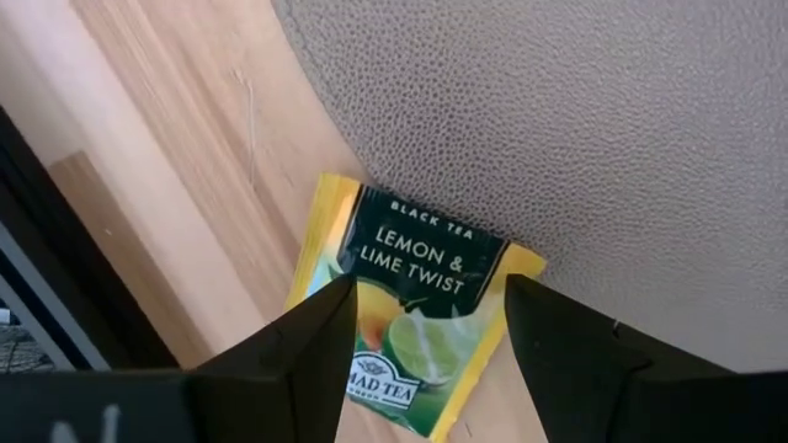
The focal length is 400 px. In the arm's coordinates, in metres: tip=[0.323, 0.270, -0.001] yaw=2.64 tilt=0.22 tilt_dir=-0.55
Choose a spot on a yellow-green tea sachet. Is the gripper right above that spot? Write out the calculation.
Yellow-green tea sachet: at (400, 303)
Where the gripper would land: (434, 294)
Offset right in the picture ≈ -0.009 m
Offset up in the picture ≈ -0.003 m
Picture right, in the arm's axes = (cos(yaw), sin(yaw)) = (cos(2.64), sin(2.64)) = (-0.877, 0.481)
Picture up, in the arm's axes = (-sin(yaw), cos(yaw)) = (-0.481, -0.877)
Move = offset right * picture right + offset up * picture up = -0.009 * (-0.877, 0.481) + (-0.003) * (-0.481, -0.877) = (0.009, -0.002) m
Target = tip + move = (0.323, 0.270) + (0.009, -0.002) = (0.332, 0.268) m
Distance to move = sqrt(0.009^2 + (-0.002)^2) = 0.009 m
Lined up (within 0.02 m)? 0.009 < 0.02, so yes
